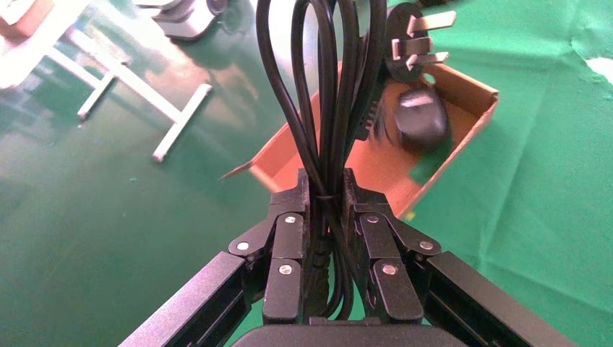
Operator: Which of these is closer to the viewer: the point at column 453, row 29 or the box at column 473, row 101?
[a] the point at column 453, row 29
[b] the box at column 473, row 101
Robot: [b]
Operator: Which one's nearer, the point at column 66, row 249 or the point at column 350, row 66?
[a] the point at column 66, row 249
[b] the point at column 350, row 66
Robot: [b]
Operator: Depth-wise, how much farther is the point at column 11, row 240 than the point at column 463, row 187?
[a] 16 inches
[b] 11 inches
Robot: [b]
